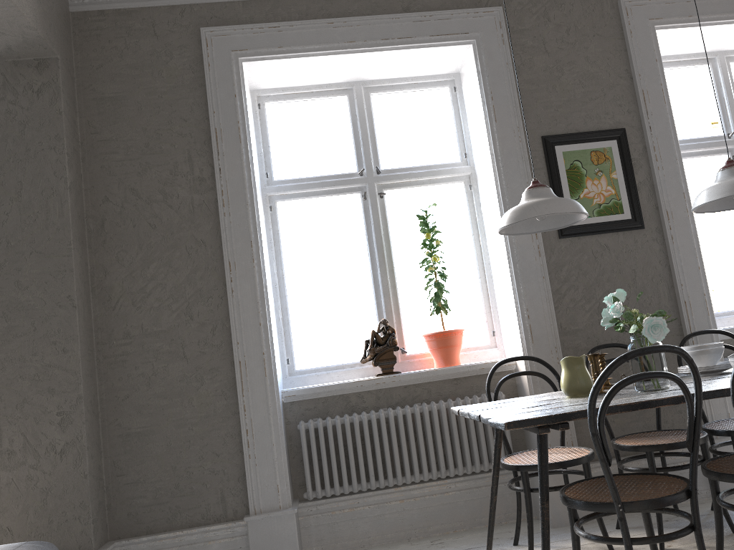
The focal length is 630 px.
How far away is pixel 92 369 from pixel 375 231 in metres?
1.74

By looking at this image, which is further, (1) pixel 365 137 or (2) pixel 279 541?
(1) pixel 365 137

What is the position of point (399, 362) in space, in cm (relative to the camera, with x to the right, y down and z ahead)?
(3, 53, 381)

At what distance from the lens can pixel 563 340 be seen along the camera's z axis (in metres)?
3.56

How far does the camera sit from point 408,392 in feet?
11.9

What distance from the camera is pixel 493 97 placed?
3.70 metres

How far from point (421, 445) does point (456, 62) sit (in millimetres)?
2331

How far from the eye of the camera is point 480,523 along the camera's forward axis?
3548 mm

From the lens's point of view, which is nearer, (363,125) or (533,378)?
(533,378)

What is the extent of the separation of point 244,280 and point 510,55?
2022mm

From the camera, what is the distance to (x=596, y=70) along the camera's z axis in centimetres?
383

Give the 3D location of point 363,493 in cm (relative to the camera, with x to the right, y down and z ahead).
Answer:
(-17, 120, 348)

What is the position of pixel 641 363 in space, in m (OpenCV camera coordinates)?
(0.95, 0.34, 2.43)

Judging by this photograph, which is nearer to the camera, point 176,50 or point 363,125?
point 176,50

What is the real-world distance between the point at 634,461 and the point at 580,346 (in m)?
0.67

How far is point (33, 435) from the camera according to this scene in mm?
3013

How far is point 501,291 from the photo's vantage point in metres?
3.79

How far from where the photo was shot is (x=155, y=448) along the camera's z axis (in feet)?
10.7

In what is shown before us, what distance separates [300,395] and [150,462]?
83cm

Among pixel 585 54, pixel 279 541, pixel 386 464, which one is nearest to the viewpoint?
pixel 279 541

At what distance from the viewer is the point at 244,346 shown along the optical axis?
132 inches

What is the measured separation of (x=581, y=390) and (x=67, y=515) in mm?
2421

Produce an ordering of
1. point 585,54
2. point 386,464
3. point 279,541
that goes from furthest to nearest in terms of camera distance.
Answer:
1. point 585,54
2. point 386,464
3. point 279,541
